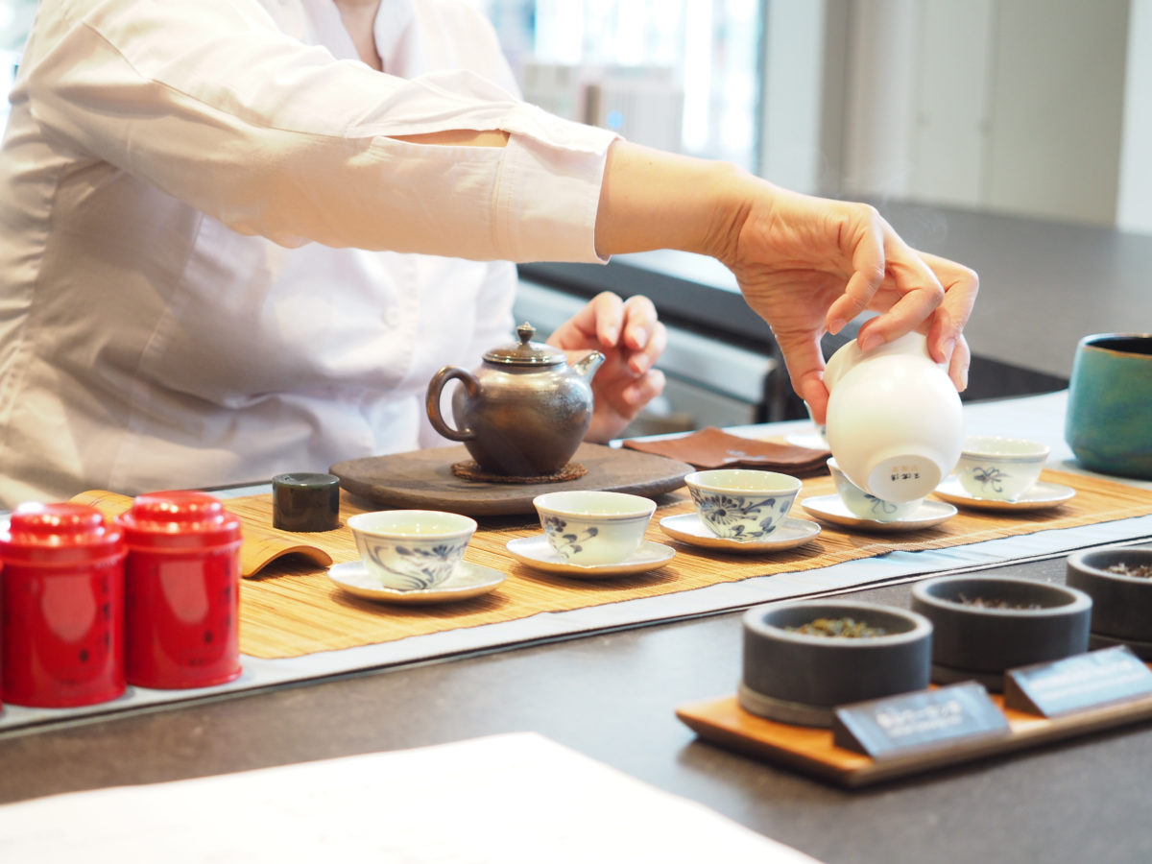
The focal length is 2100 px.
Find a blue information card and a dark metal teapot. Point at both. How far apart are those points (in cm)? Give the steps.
Blue information card: pixel (920, 720), depth ~ 99.7 cm
Dark metal teapot: pixel (519, 405), depth ~ 147.5 cm
Difference across the image ~ 25.5 cm
Depth difference = 147.5 - 99.7 = 47.8 cm
Straight-line distance = sqrt(difference across the image**2 + depth difference**2) = sqrt(25.5**2 + 47.8**2) = 54.2 cm
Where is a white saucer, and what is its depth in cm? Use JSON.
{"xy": [439, 593], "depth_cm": 120.5}
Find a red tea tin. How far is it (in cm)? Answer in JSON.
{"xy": [180, 589], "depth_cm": 107.1}
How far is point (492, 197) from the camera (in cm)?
137.2
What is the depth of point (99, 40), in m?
1.45
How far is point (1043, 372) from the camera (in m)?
1.99
